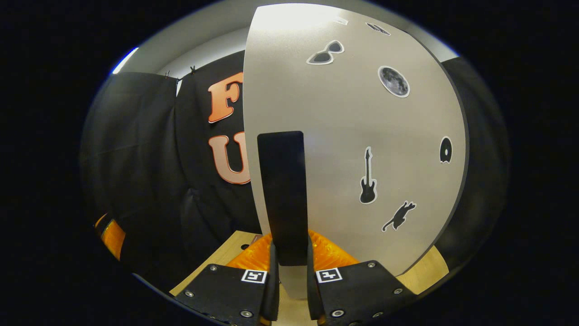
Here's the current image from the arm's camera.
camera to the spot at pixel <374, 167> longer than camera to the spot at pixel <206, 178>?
No.
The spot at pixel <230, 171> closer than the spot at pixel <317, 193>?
No.
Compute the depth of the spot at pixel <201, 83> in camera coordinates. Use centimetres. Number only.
79
